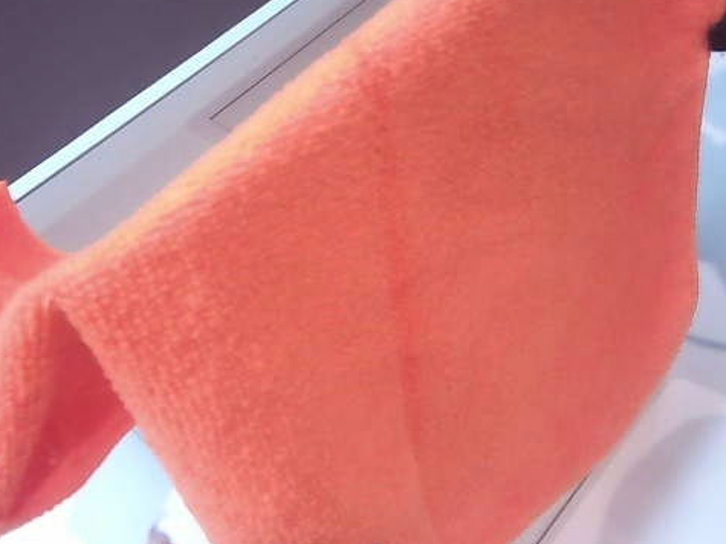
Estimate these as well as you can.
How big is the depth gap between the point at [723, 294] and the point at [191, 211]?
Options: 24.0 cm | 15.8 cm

24.0 cm

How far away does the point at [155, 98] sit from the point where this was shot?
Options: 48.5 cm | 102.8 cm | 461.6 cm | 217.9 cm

48.5 cm

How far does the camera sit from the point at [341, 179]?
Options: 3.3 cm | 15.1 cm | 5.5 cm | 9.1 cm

15.1 cm

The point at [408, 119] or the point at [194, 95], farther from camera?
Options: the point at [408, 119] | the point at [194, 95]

the point at [194, 95]

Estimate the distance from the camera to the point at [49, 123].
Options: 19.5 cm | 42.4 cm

42.4 cm

